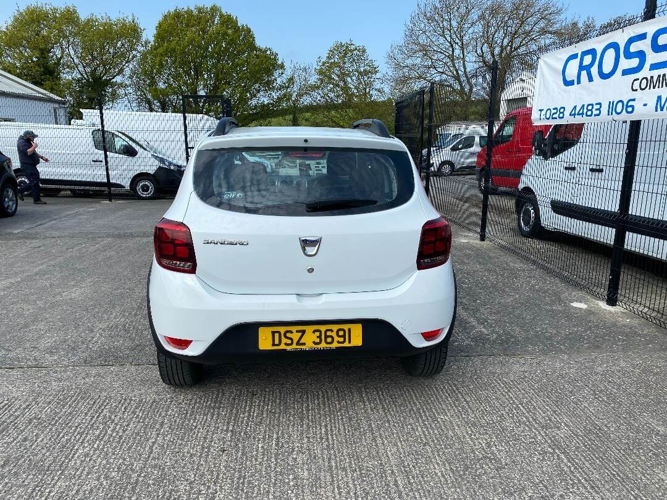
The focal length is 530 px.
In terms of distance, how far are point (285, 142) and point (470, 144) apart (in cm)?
695

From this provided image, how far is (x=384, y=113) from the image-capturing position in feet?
71.8

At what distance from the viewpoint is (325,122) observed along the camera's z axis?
24906mm

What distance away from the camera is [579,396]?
3252 millimetres

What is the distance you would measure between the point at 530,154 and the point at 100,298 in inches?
221

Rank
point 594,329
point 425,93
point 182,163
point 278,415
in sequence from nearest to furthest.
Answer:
point 278,415 → point 594,329 → point 425,93 → point 182,163

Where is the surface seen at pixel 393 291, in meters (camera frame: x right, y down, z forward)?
(0.32, 0.22, 2.85)

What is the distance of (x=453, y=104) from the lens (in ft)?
28.7

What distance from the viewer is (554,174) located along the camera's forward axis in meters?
6.66

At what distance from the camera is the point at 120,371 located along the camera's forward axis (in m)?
3.56

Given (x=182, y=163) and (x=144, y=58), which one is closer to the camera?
(x=182, y=163)

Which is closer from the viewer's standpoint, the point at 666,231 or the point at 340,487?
the point at 340,487

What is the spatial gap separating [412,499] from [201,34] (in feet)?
115

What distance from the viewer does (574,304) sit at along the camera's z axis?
5012 millimetres

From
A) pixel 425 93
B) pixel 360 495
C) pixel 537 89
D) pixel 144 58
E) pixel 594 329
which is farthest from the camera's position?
pixel 144 58

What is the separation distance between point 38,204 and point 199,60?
2252 cm

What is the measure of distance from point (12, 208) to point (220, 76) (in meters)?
23.9

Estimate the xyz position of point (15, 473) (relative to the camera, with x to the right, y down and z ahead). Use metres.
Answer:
(-1.49, 1.04, 2.48)

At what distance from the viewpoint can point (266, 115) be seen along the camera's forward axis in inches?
1254

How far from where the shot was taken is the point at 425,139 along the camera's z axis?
33.0 feet

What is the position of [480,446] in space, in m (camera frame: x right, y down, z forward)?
(0.76, 1.01, 2.72)

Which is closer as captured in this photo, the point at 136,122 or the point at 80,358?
the point at 80,358

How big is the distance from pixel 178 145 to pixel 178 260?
1286cm
